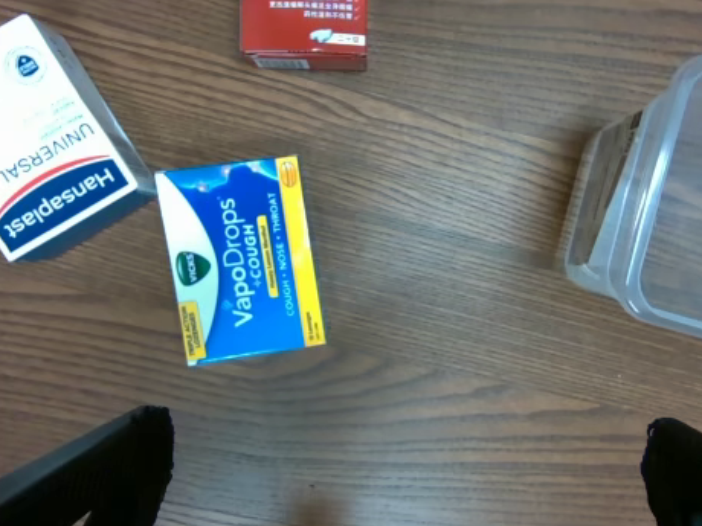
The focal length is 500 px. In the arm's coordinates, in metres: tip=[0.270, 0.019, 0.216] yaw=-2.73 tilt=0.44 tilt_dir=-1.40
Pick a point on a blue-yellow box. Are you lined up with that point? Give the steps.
Blue-yellow box: pixel (232, 208)
Spot straight below the gripper: (364, 301)
Error right in the picture ≈ -0.076 m
Error up in the picture ≈ 0.056 m
Picture right, in the arm's axes = (cos(yaw), sin(yaw)) = (cos(-2.73), sin(-2.73)) = (-0.916, -0.400)
Picture up, in the arm's axes = (-sin(yaw), cos(yaw)) = (0.400, -0.916)
Move = error right × picture right + error up × picture up = -0.076 × (-0.916, -0.400) + 0.056 × (0.400, -0.916) = (0.092, -0.021) m
Target = tip + move = (0.270, 0.019) + (0.092, -0.021) = (0.362, -0.002) m
Distance to move = √(0.092² + (-0.021)²) = 0.094 m
Lined up (within 0.02 m)? 0.094 ≥ 0.02, so no
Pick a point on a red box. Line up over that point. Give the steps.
Red box: pixel (304, 20)
Spot straight below the gripper: (364, 301)
Error right in the picture ≈ -0.038 m
Error up in the picture ≈ 0.161 m
Picture right, in the arm's axes = (cos(yaw), sin(yaw)) = (cos(-2.73), sin(-2.73)) = (-0.916, -0.400)
Picture up, in the arm's axes = (-sin(yaw), cos(yaw)) = (0.400, -0.916)
Move = error right × picture right + error up × picture up = -0.038 × (-0.916, -0.400) + 0.161 × (0.400, -0.916) = (0.099, -0.132) m
Target = tip + move = (0.270, 0.019) + (0.099, -0.132) = (0.369, -0.113) m
Distance to move = √(0.099² + (-0.132)²) = 0.165 m
Lined up already (within 0.02 m)? 0.165 ≥ 0.02, so no
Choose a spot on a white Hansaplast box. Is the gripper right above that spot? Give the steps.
White Hansaplast box: pixel (16, 121)
Spot straight below the gripper: (364, 301)
Error right in the picture ≈ -0.186 m
Error up in the picture ≈ 0.099 m
Picture right, in the arm's axes = (cos(yaw), sin(yaw)) = (cos(-2.73), sin(-2.73)) = (-0.916, -0.400)
Picture up, in the arm's axes = (-sin(yaw), cos(yaw)) = (0.400, -0.916)
Move = error right × picture right + error up × picture up = -0.186 × (-0.916, -0.400) + 0.099 × (0.400, -0.916) = (0.210, -0.016) m
Target = tip + move = (0.270, 0.019) + (0.210, -0.016) = (0.480, 0.003) m
Distance to move = √(0.210² + (-0.016)²) = 0.211 m
Lined up (within 0.02 m)? 0.211 ≥ 0.02, so no
